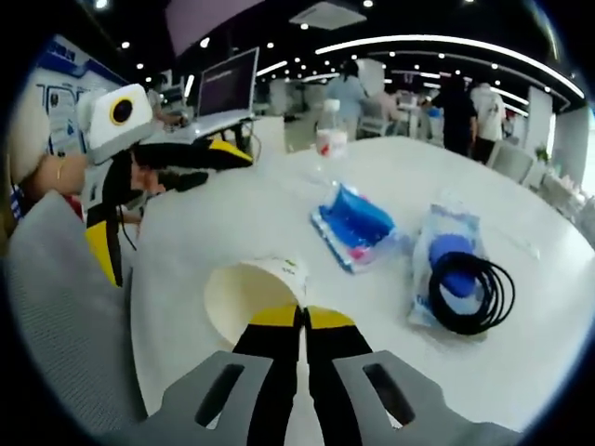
From this vantage point, how far off is point column 447, row 169? In millimetres, please. Number only.
Answer: 492
Who's closer to the camera, the white paper cup at pixel column 243, row 296 or the bottle at pixel column 330, row 130?
Answer: white paper cup
Of the blue packet at pixel column 354, row 228 and the round white table at pixel column 224, row 214, which sits deeper in the scene?
Answer: round white table
Which is at a greater distance from the camera, point column 330, row 327 or the laptop at pixel column 228, row 87?
Answer: laptop at pixel column 228, row 87
how far apart the bottle at pixel column 330, row 130 and the round white table at pixel column 224, row 214
In millimetres, please. Number only.
Answer: 247
